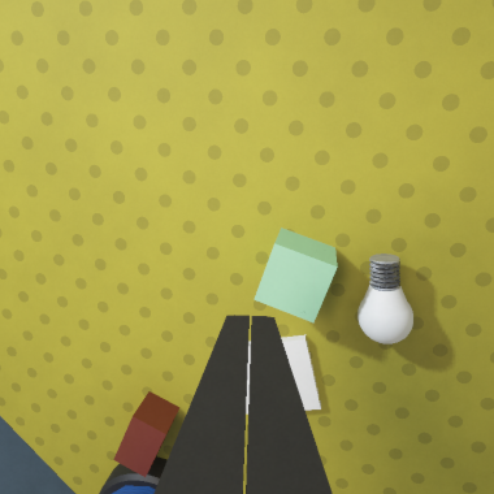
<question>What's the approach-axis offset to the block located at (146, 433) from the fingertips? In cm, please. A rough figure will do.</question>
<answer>10</answer>
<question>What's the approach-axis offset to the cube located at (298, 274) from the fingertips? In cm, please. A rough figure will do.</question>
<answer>9</answer>
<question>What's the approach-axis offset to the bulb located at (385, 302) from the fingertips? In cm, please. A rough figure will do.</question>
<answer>9</answer>
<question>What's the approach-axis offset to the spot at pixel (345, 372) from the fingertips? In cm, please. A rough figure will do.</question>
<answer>11</answer>
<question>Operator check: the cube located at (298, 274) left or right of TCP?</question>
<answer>right</answer>
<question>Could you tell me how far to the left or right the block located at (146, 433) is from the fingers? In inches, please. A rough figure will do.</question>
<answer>left by 3</answer>
